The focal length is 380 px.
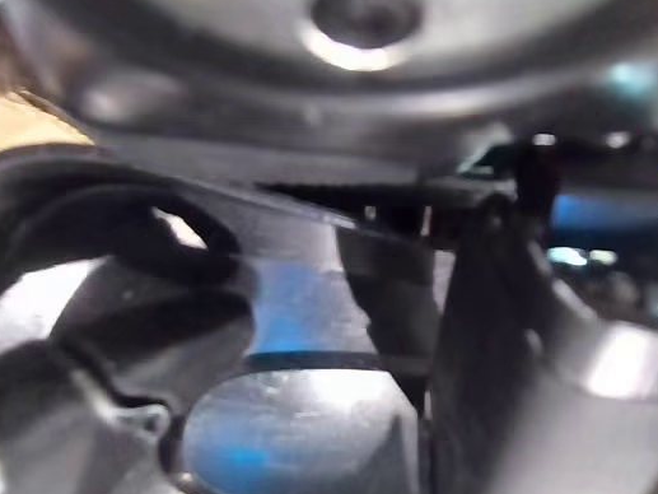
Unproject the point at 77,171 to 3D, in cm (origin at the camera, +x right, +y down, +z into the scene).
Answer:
(-5.1, -1.5, 8.4)

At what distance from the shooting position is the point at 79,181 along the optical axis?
0.088 meters

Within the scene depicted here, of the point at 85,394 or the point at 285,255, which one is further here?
the point at 285,255

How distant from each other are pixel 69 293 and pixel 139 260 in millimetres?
18

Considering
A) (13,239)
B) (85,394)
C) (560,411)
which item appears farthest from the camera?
(13,239)

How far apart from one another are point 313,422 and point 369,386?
0.019 m

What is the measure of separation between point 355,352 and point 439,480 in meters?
0.048

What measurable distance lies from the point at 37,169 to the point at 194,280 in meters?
0.037

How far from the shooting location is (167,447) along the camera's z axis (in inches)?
4.29

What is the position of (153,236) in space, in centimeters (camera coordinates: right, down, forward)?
(-4.2, -0.2, 9.6)

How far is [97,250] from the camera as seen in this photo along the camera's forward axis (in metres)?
0.096

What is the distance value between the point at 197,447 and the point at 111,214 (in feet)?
0.222

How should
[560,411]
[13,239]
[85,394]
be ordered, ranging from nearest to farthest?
[560,411] < [85,394] < [13,239]

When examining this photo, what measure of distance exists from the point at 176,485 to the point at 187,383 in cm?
4.6

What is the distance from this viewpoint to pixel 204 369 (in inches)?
3.57

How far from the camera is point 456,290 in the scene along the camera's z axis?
5.9 cm

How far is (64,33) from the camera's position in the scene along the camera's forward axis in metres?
0.040

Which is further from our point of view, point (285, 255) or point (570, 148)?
point (285, 255)

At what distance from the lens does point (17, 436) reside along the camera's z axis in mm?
64

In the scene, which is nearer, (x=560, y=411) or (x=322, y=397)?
(x=560, y=411)

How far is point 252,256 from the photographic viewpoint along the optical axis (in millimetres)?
98

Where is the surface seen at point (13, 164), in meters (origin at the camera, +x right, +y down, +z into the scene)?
(-0.061, -0.016, 0.080)

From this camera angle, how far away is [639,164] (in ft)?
0.134
